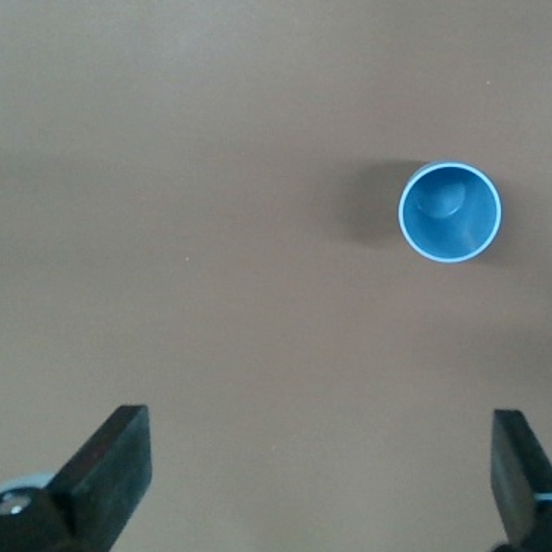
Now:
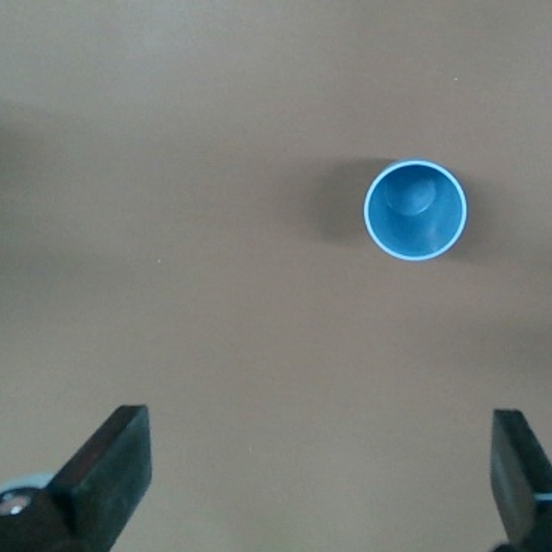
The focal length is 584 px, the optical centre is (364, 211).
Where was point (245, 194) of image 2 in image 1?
[275, 194]
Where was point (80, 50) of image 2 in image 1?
[115, 48]
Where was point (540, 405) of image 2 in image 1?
out of view
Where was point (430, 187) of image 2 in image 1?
[460, 189]
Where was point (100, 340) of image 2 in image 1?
[126, 337]
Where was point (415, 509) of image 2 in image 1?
[437, 512]
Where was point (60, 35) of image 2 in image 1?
[96, 33]
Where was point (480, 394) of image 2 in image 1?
[503, 399]
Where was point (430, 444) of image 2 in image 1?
[454, 447]
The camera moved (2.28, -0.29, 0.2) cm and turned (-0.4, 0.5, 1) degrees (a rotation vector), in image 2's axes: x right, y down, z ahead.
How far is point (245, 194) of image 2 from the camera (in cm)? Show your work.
Same point in image 1: (275, 194)
Lens distortion: small
With the camera's turn undone = (275, 194) rotated by (0.4, -0.5, -1) degrees = (269, 191)
Parallax in x = 269 − 245 = 24 px
Pixels from centre = 269 − 364 = -95 px
Depth = (focal length × move right − pixels from centre × move ahead) ÷ parallax = (584 × 2.28 − (-95) × 0.2) ÷ 24 = (1331.52 − (-19)) ÷ 24 = 1350.52 ÷ 24 = 56.3 cm
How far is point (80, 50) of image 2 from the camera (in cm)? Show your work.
Same point in image 1: (115, 48)
Lens distortion: small
With the camera's turn undone = (115, 48) rotated by (0.4, -0.5, -1) degrees = (106, 47)
Parallax in x = 106 − 80 = 26 px
Pixels from centre = 106 − 364 = -258 px
Depth = (focal length × move right − pixels from centre × move ahead) ÷ parallax = (584 × 2.28 − (-258) × 0.2) ÷ 26 = (1331.52 − (-51.6)) ÷ 26 = 1383.12 ÷ 26 = 53.2 cm
